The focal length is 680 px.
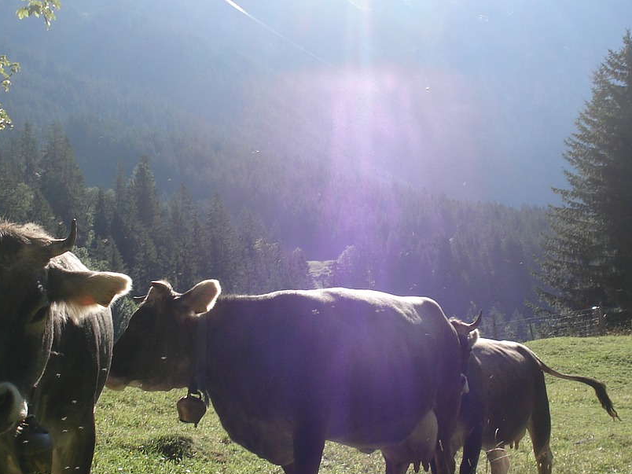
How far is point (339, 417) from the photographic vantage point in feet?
20.3

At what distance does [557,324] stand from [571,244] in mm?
6224

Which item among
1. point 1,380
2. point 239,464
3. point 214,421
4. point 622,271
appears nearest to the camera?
point 1,380

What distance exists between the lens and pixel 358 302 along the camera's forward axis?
22.6 feet

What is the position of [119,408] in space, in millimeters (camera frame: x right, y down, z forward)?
(-4449, 3888, 14919)

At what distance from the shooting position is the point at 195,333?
247 inches

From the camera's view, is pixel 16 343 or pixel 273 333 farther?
pixel 273 333

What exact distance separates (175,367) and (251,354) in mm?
774

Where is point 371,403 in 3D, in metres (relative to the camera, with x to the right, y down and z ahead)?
(0.53, 1.62, 6.49)

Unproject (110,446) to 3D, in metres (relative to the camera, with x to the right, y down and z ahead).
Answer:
(-3.18, 3.25, 10.13)

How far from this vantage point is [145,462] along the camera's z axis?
9.33 m

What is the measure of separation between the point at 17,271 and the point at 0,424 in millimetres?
888

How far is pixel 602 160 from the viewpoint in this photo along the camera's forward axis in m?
43.3

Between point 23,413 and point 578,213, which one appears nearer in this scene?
point 23,413

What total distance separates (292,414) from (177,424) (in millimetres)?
8551

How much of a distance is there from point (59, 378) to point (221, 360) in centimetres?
206

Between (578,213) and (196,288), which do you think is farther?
(578,213)

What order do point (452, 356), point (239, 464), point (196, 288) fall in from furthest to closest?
point (239, 464), point (452, 356), point (196, 288)

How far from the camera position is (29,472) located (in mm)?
3923

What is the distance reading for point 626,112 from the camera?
4292cm

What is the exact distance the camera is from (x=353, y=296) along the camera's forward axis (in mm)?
6908

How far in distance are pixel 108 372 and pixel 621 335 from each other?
29.7 meters

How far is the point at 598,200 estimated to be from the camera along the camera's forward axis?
139 feet
